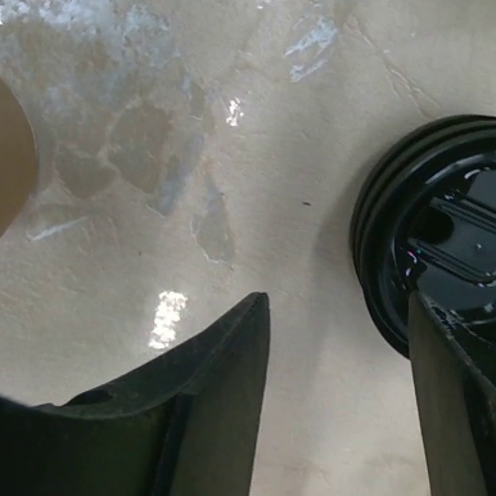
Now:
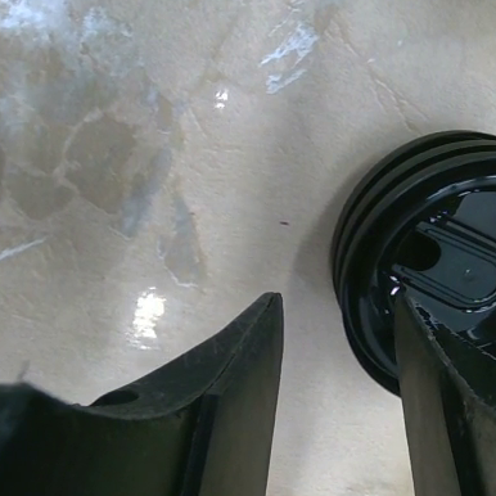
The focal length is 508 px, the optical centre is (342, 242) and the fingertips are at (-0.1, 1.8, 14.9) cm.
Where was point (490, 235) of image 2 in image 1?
out of view
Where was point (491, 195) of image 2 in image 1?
out of view
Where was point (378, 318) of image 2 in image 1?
[396, 291]
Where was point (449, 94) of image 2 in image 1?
[459, 82]
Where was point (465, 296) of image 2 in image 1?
[477, 269]
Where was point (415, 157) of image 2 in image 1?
[427, 137]
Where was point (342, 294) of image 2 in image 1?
[362, 269]
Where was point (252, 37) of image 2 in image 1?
[277, 30]
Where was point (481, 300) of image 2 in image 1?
[492, 273]
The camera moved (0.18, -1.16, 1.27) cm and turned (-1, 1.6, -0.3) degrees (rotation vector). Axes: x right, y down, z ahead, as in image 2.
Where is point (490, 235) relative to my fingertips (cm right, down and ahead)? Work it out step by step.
Same point in image 1: out of view, so can't triangulate
Depth ~ 17.1 cm
Right of the camera = (x - centre x) * depth / focal length = (490 - 342) * 17.1 / 508 = 5.0 cm
Down from the camera = (y - centre y) * depth / focal length = (235 - 242) * 17.1 / 508 = -0.2 cm
Offset = (right, down, depth) - fingertips = (5.0, -0.2, 17.1) - (-0.1, 1.8, 14.9) = (5.1, -2.0, 2.2) cm
Between the fingers? no
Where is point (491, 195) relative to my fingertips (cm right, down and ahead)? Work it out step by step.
Same point in image 1: out of view, so can't triangulate
Depth ~ 16.3 cm
Right of the camera = (x - centre x) * depth / focal length = (491 - 342) * 16.3 / 508 = 4.8 cm
Down from the camera = (y - centre y) * depth / focal length = (195 - 242) * 16.3 / 508 = -1.5 cm
Offset = (right, down, depth) - fingertips = (4.8, -1.5, 16.3) - (-0.1, 1.8, 14.9) = (4.9, -3.3, 1.4) cm
Between the fingers? no
